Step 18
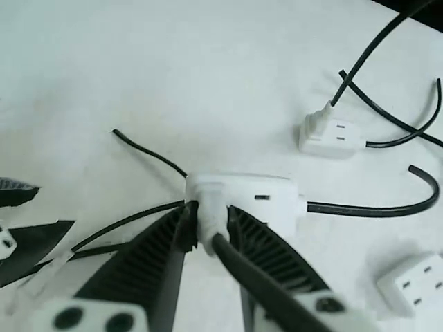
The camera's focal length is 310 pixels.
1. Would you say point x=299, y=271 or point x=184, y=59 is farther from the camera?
point x=184, y=59
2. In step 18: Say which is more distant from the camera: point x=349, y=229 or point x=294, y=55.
point x=294, y=55
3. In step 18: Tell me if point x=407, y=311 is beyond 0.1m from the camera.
yes
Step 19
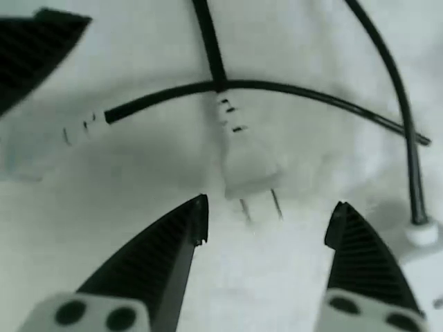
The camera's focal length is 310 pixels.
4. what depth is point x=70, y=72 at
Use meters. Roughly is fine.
0.12m
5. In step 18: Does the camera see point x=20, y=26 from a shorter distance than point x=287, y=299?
no
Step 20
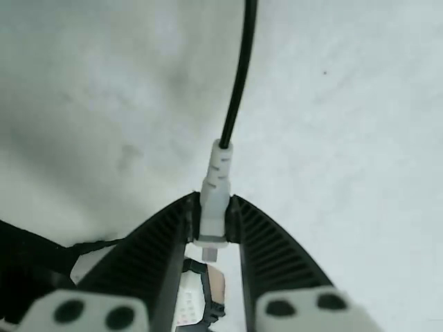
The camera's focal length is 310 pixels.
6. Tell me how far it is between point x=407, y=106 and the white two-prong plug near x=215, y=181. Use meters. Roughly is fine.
0.09m
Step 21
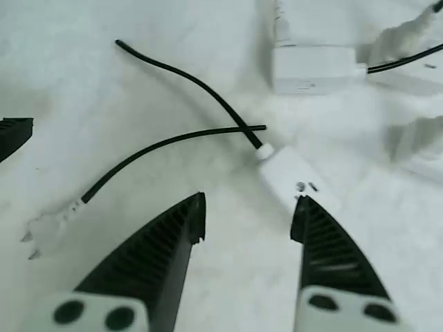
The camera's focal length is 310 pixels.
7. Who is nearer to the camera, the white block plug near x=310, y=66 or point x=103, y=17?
the white block plug near x=310, y=66
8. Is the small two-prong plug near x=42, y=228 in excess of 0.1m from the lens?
yes
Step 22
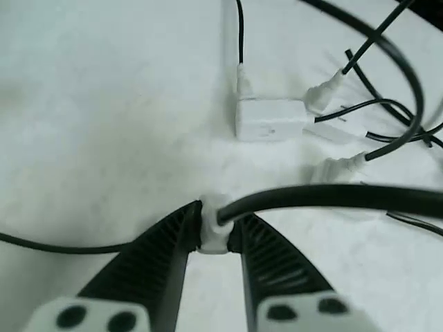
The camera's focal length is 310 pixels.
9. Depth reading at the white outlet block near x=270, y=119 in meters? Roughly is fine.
0.22m
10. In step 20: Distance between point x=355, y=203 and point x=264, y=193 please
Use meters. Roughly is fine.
0.05m
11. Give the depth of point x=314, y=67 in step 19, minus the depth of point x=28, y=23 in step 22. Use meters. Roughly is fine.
-0.12m
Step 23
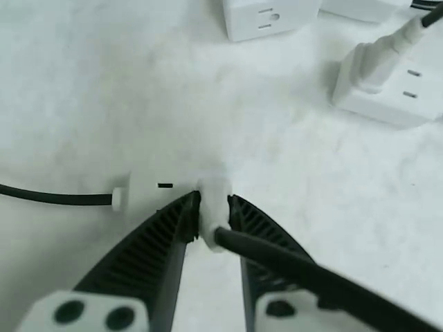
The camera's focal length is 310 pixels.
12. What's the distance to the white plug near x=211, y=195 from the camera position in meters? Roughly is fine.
0.13m
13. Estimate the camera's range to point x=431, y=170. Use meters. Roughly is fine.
0.17m
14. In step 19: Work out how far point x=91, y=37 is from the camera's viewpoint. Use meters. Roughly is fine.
0.12m
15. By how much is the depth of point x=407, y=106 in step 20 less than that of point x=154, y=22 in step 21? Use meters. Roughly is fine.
0.10m
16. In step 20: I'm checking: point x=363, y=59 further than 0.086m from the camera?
yes
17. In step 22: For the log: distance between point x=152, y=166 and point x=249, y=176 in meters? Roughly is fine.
0.07m
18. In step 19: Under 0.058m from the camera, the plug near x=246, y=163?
no
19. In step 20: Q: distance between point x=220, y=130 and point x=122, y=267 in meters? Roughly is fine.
0.08m
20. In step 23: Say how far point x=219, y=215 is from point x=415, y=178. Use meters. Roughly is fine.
0.11m
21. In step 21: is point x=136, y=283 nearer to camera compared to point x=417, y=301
yes
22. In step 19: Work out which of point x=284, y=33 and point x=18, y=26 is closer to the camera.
point x=18, y=26
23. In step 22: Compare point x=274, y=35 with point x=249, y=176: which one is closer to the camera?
point x=249, y=176
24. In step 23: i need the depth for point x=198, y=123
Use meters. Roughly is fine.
0.17m
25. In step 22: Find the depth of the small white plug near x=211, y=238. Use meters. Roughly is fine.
0.13m
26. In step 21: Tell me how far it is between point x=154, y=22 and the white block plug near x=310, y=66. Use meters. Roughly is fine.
0.12m
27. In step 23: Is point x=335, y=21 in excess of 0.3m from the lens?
no
